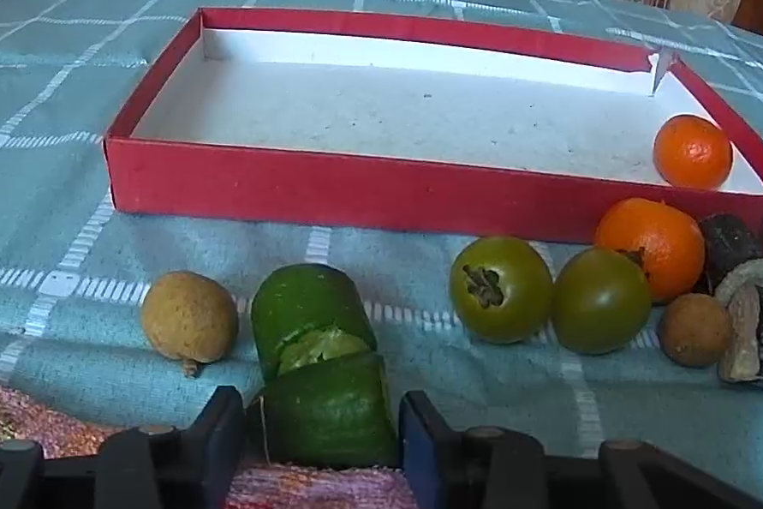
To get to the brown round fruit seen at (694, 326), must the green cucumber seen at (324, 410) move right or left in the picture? Right.
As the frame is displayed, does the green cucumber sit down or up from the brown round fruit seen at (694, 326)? Down.
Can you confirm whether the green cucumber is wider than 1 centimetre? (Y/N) Y.
